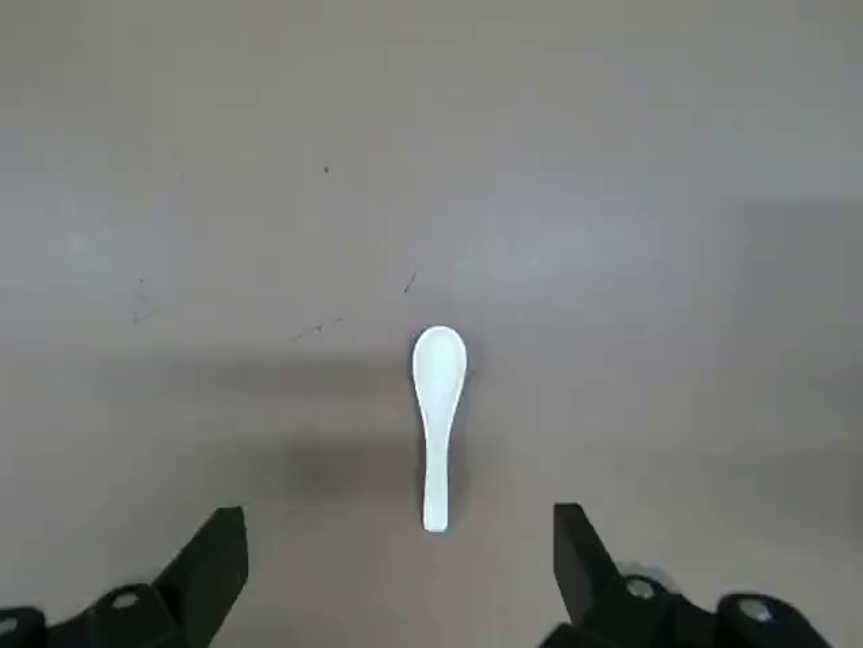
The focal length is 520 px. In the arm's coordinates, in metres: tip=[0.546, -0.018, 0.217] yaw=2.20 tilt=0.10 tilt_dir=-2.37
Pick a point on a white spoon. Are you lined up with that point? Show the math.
White spoon: pixel (438, 351)
Going straight down, the gripper lands at: (425, 404)
Offset right in the image ≈ 0.009 m
Offset up in the image ≈ 0.035 m
Image right, in the arm's axes = (cos(yaw), sin(yaw)) = (cos(2.20), sin(2.20)) = (-0.589, 0.808)
Image up, in the arm's axes = (-sin(yaw), cos(yaw)) = (-0.808, -0.589)
Move = offset right × image right + offset up × image up = 0.009 × (-0.589, 0.808) + 0.035 × (-0.808, -0.589) = (-0.034, -0.013) m
Target = tip + move = (0.546, -0.018) + (-0.034, -0.013) = (0.512, -0.031) m
Length of the move = √((-0.034)² + (-0.013)²) = 0.036 m
Lined up (within 0.02 m)? 0.036 ≥ 0.02, so no
